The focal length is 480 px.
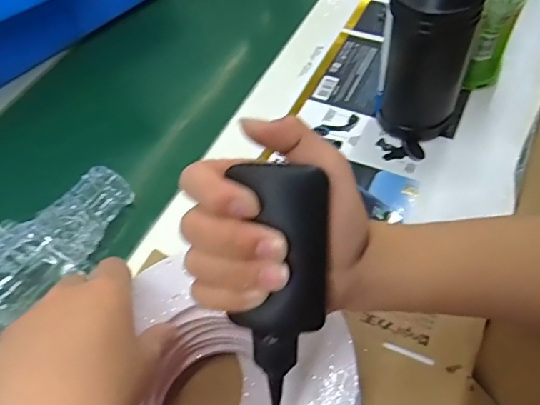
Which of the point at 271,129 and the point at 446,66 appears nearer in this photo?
the point at 271,129

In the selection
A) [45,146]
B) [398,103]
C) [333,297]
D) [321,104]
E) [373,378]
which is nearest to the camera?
[333,297]

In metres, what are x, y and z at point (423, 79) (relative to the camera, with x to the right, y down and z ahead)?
(0.160, -0.128, 0.502)

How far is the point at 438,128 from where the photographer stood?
22.29 inches

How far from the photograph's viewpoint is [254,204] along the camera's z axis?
0.24 meters

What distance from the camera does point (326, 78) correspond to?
63.5 centimetres

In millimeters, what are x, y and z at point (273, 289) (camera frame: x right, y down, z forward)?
(2, 45, 248)

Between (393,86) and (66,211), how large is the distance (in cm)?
36.4

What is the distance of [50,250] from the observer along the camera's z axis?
0.47 m

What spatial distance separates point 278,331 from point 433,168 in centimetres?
33.4

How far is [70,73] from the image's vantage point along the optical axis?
809mm

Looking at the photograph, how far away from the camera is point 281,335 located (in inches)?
10.43

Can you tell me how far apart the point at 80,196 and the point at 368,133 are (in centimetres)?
32.9

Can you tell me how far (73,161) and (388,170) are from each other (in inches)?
21.89

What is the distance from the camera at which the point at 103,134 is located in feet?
2.87

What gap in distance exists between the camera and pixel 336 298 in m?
0.27

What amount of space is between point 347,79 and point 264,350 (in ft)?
1.47

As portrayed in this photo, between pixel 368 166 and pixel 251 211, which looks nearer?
pixel 251 211

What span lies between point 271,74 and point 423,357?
42.3 cm

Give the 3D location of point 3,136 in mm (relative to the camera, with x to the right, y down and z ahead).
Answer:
(-394, -99, 732)

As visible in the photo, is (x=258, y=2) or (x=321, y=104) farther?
(x=258, y=2)

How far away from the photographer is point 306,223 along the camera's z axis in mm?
251

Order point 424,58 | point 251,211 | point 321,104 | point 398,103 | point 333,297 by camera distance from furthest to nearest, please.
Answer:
point 321,104
point 398,103
point 424,58
point 333,297
point 251,211
